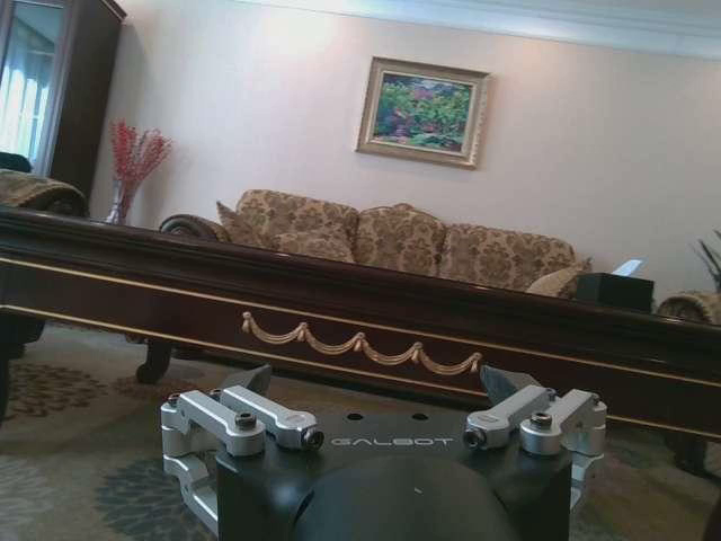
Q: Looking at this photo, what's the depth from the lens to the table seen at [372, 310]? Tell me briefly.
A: That's 0.81 m.
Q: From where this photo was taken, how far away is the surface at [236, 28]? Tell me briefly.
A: About 3.00 m from the camera.
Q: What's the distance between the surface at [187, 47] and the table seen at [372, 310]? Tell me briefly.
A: 2.99 m or so.
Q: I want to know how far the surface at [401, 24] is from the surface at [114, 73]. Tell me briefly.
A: Just about 2.00 m.
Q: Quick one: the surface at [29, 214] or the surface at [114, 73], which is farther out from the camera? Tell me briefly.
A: The surface at [114, 73], by depth.
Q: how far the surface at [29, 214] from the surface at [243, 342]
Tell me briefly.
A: Roughly 0.47 m.
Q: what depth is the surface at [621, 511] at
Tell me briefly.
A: I'd estimate 1.13 m.
